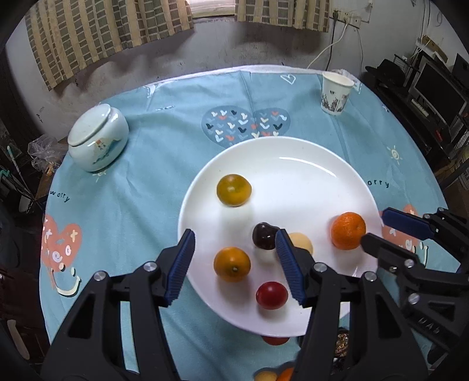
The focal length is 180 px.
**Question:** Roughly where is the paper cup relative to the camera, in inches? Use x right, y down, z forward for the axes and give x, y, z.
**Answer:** (8.1, -7.4, 11.2)

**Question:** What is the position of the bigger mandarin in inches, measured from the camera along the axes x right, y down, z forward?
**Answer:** (5.1, 2.0, 6.7)

